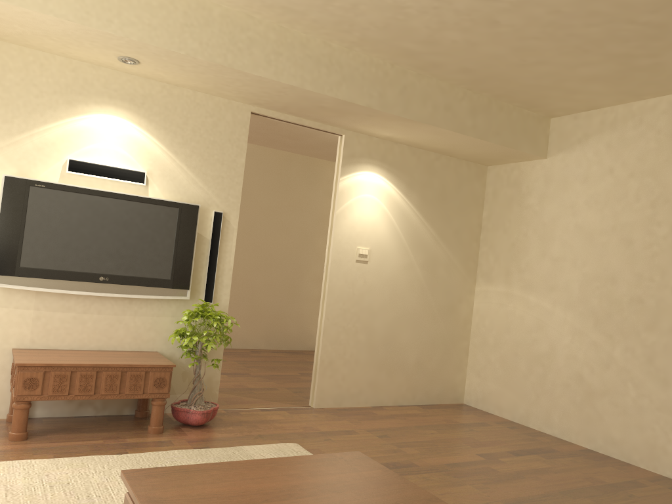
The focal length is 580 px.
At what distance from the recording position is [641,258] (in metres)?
4.78

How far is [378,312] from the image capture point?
570cm

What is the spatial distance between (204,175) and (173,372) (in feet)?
5.28

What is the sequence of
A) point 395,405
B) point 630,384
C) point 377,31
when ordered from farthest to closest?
point 395,405 → point 630,384 → point 377,31

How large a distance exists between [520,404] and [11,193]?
15.5 feet

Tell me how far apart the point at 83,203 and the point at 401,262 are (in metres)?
2.99

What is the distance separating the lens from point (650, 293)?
4.68 metres

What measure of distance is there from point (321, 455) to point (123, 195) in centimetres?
269

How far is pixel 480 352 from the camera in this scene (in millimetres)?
6181

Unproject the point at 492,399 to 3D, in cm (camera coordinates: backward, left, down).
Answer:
(-597, -161, 151)

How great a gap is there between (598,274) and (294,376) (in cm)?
349

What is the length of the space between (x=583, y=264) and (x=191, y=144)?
3574mm

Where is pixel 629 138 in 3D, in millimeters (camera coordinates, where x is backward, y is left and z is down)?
(-4994, -2514, -977)

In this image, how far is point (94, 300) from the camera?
435 cm

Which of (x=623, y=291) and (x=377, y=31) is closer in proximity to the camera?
(x=377, y=31)

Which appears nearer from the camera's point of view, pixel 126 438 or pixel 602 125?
pixel 126 438

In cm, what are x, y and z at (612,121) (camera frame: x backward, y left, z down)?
(-515, -245, -115)

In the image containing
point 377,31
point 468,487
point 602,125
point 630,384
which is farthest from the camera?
point 602,125

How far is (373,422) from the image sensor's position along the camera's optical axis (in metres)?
5.07

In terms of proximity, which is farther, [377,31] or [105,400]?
[105,400]

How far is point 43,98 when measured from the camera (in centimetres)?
414

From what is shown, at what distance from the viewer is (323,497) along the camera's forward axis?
2069 millimetres

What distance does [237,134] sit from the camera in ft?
16.1
